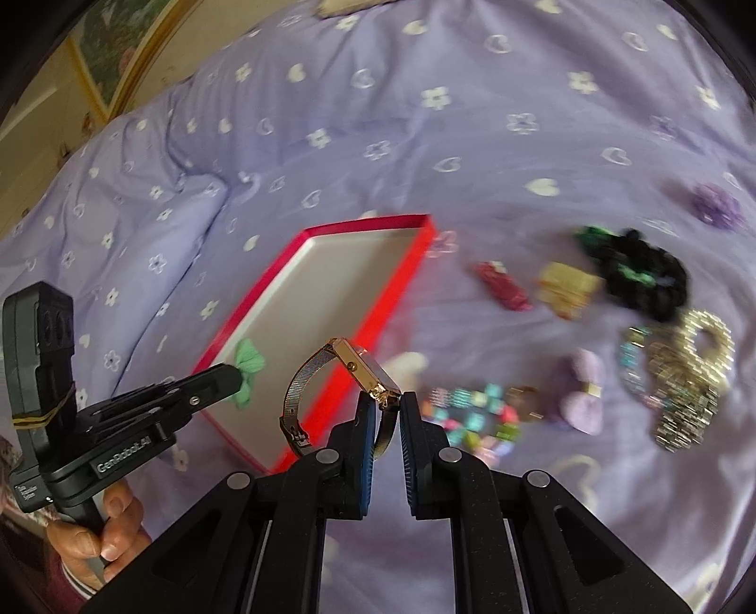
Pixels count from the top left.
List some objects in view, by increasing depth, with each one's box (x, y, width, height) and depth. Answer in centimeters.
- purple scrunchie: [549, 348, 56, 87]; 13.2 cm
- colorful bead bracelet: [421, 384, 121, 84]; 16.3 cm
- yellow hair clip: [538, 262, 64, 58]; 17.4 cm
- red hair clip: [473, 261, 60, 51]; 21.9 cm
- red and white box: [195, 215, 241, 258]; 32.4 cm

